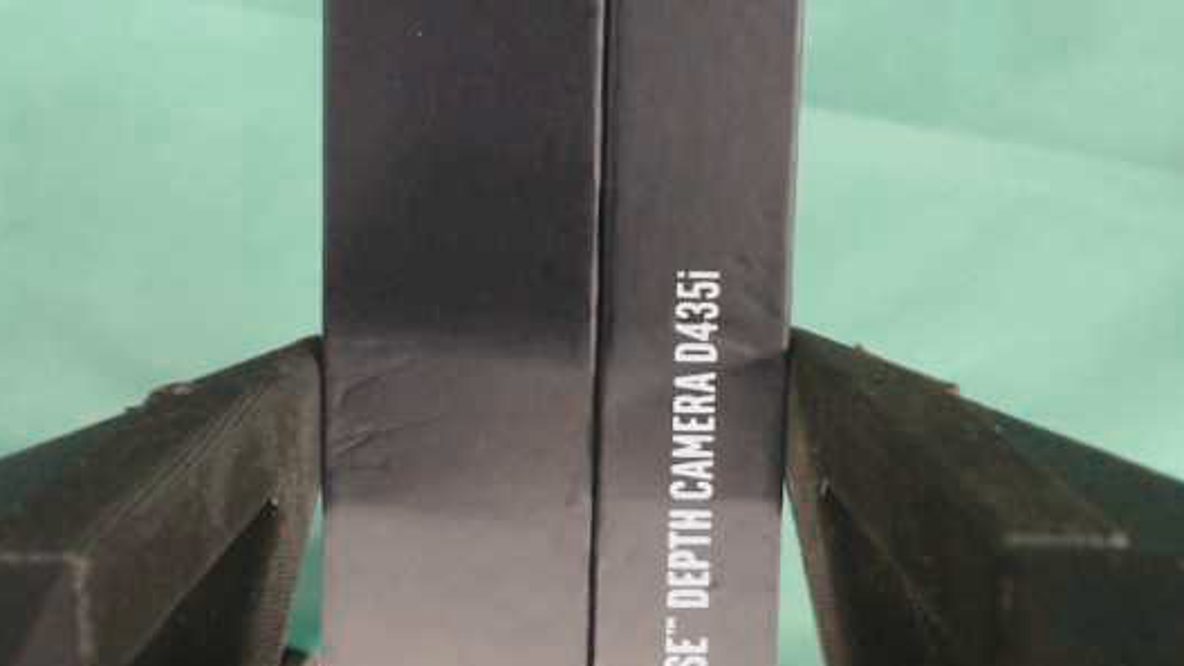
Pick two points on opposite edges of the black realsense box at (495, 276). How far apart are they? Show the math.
Real size ~ 2.7 cm
Endpoints: (327, 276), (594, 277)
Apparent size = sqrt((594 - 327)**2 + (277 - 276)**2) = 267 px
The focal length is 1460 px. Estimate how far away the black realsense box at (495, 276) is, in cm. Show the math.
Distance = focal length * real size / apparent size = 1460 * 2.7 / 267 = 14.8 cm
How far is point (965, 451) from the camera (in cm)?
11.3
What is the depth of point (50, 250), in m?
0.52
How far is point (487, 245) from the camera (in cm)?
14.8
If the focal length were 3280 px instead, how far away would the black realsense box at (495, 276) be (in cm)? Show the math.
Distance = focal length * real size / apparent size = 3280 * 2.7 / 267 = 33.2 cm
